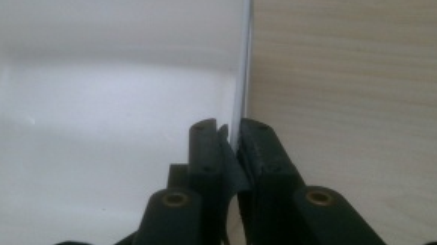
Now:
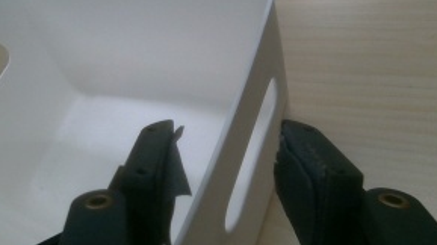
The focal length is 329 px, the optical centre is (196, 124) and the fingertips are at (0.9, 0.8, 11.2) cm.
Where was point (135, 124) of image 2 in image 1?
[81, 93]
